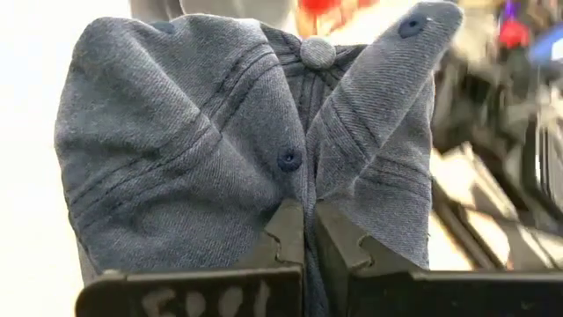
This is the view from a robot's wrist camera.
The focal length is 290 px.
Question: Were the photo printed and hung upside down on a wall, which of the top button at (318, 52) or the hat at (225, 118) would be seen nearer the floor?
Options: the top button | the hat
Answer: the top button

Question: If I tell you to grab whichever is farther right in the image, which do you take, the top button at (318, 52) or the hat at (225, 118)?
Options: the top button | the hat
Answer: the top button

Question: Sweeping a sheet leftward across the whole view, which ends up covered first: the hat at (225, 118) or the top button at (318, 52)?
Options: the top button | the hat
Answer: the top button

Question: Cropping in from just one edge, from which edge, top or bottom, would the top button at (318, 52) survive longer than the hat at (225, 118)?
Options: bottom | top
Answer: bottom

